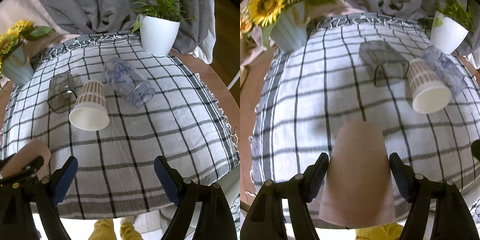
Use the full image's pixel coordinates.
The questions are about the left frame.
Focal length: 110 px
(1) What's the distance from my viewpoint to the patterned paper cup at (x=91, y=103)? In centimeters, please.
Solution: It's roughly 18.0 centimeters from the lens.
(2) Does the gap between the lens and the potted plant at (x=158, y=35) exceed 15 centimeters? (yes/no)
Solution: yes
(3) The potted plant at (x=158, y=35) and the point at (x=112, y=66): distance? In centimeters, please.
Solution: Roughly 21.5 centimeters.
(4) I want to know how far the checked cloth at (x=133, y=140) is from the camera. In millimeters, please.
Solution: Looks like 215 millimeters.
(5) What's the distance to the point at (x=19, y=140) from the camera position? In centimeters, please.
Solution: Looks like 22.0 centimeters.
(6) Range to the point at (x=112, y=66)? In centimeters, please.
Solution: 22.5 centimeters or so.
